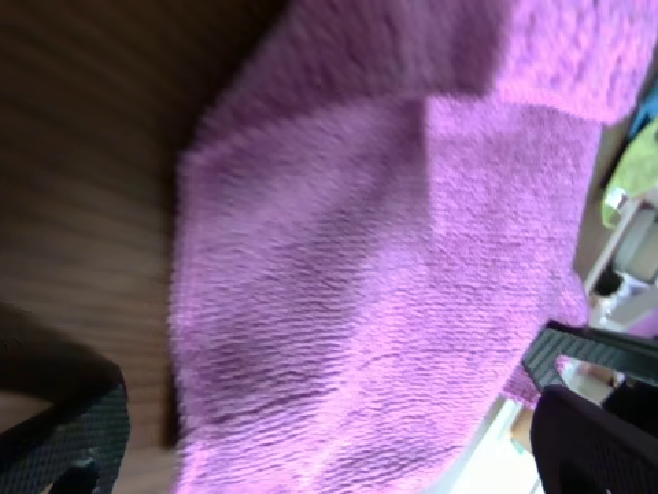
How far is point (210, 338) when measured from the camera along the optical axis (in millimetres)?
101

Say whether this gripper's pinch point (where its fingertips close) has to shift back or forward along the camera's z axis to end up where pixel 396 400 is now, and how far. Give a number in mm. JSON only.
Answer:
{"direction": "forward", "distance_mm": 41}

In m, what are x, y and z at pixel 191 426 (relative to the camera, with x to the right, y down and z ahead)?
(-0.030, 0.039, 0.097)

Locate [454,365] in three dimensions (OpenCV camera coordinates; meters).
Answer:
(0.040, 0.038, 0.141)

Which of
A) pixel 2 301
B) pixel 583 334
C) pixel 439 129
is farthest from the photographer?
pixel 583 334

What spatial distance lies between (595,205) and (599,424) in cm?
53.6

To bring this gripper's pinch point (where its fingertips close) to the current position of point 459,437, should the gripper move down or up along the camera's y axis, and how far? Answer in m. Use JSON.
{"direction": "down", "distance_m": 0.031}

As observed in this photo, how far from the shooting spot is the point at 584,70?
0.356ft

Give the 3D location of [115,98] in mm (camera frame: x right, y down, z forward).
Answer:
(-34, -24, 70)

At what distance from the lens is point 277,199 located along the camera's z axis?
0.101 meters

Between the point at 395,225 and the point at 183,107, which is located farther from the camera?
the point at 395,225

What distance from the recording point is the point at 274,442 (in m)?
0.109

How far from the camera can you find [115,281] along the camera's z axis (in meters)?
0.086

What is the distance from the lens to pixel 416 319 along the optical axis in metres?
0.133

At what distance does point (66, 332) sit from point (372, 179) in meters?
0.076

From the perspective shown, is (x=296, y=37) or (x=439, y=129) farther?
(x=439, y=129)

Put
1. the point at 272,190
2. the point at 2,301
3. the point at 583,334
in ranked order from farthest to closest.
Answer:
1. the point at 583,334
2. the point at 272,190
3. the point at 2,301

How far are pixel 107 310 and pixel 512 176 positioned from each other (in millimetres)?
113

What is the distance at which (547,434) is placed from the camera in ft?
0.293

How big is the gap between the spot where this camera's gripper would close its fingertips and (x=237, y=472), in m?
0.031

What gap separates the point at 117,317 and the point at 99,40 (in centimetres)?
5.2

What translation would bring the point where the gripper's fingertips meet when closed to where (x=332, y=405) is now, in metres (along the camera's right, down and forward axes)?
(0.003, 0.009, 0.024)

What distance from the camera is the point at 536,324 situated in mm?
152

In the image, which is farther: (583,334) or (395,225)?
(583,334)

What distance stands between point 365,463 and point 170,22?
12.7 centimetres

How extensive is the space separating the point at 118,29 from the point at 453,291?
0.109 metres

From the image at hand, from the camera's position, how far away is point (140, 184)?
8.0 centimetres
